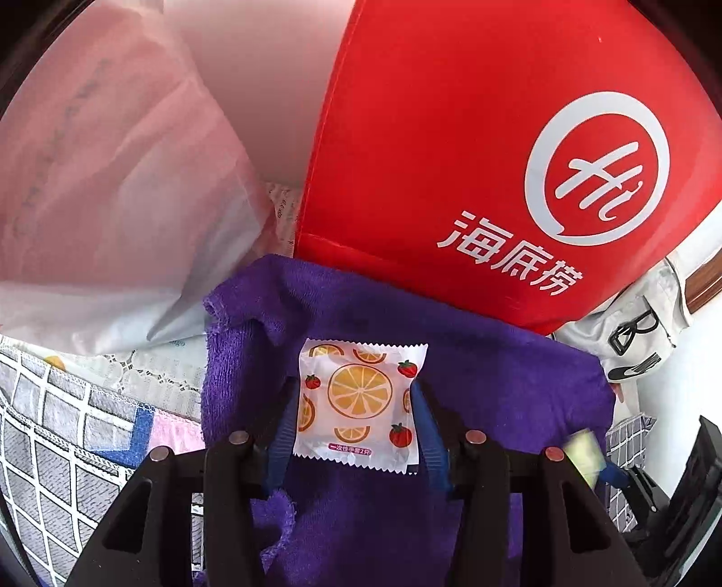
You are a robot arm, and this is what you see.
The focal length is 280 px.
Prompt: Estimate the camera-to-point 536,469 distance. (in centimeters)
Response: 6.0

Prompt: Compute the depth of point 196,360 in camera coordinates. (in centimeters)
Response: 13.9

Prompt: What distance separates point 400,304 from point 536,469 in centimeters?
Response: 11.5

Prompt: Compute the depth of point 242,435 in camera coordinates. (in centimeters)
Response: 7.3

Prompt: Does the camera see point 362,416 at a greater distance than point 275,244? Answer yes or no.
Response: no

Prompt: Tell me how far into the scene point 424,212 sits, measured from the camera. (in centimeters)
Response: 11.2

